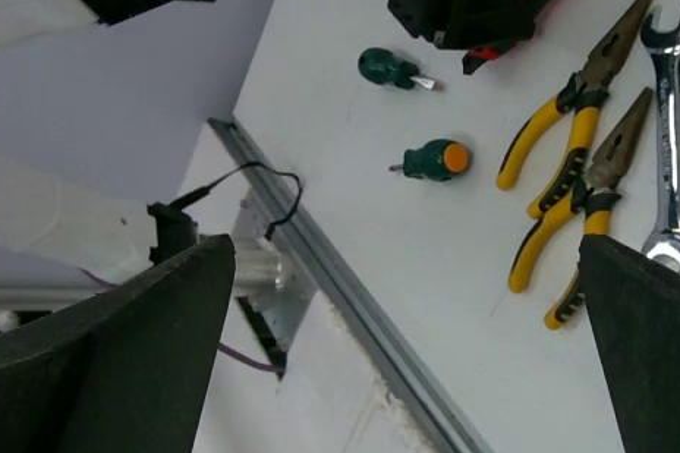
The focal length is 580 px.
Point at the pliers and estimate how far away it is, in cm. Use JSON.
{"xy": [591, 192], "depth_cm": 36.1}
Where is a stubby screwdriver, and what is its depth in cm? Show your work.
Position in the image: (383, 68)
Opposite edges: (361, 57), (421, 87)
Size in the image = sqrt((421 - 361)**2 + (87 - 57)**2) = 67 px
True size ~ 6.3 cm
Depth = focal length * true size / size in the image = 580 * 6.3 / 67 = 54.5 cm
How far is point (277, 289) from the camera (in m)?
0.63
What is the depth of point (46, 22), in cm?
28.3
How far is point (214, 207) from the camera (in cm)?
78.2
